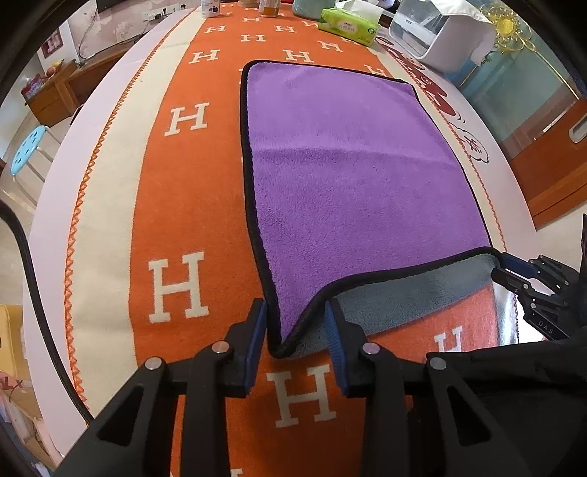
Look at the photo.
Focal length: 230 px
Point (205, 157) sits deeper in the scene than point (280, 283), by 2.6 centimetres.
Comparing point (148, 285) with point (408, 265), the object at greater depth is point (408, 265).
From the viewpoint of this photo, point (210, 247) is 15.5 centimetres away.
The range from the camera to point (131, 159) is 16.5 centimetres.
